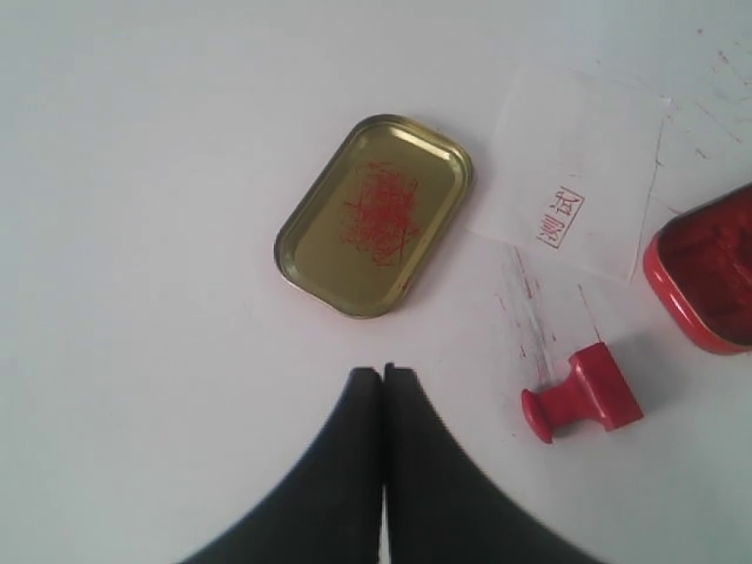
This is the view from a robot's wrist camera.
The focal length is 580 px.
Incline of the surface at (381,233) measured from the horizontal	0 degrees
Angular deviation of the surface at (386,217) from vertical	90 degrees
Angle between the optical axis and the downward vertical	22 degrees
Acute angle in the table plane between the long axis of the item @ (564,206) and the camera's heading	30 degrees
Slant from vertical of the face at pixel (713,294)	87 degrees
